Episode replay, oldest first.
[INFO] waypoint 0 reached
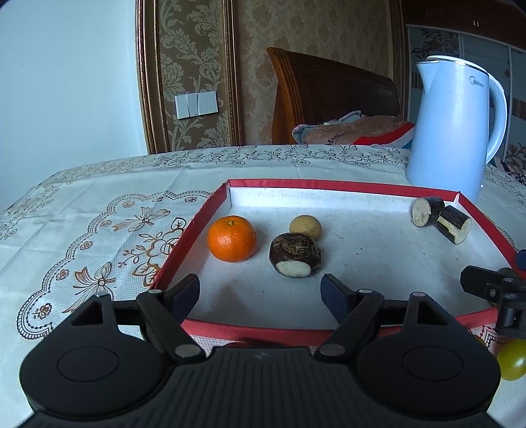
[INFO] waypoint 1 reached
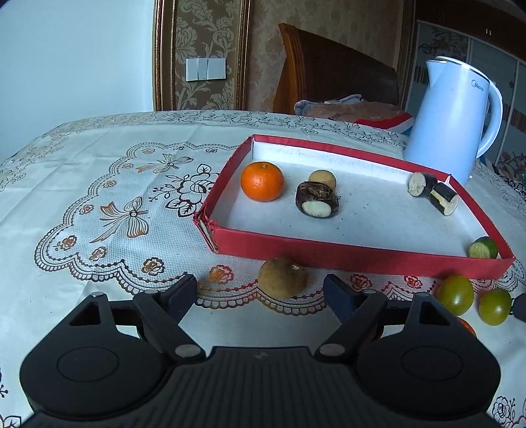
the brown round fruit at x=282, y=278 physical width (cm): 3.1
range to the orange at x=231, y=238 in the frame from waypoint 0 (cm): 19.9
